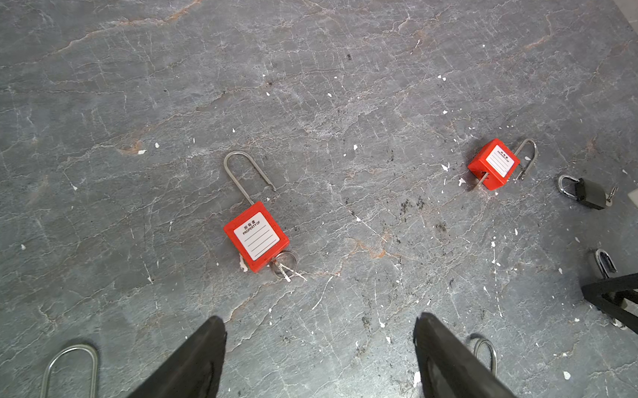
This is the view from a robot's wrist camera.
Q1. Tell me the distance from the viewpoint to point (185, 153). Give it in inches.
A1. 9.7

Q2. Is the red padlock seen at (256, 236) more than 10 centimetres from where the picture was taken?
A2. yes

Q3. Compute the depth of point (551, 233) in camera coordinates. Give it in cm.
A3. 29.6

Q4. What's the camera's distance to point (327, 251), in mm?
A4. 244

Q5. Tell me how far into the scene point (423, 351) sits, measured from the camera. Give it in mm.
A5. 88

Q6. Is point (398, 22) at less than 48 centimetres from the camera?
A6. yes

